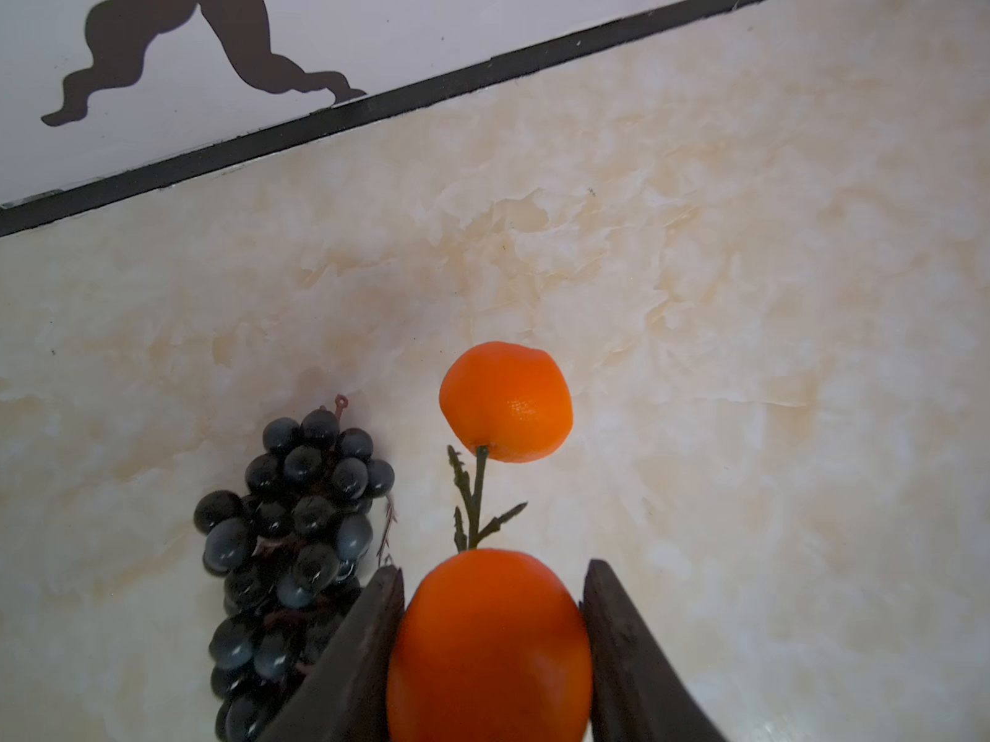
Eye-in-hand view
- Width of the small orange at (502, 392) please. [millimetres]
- ~40 mm.
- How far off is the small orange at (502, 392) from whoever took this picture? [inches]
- ~4.8 in.
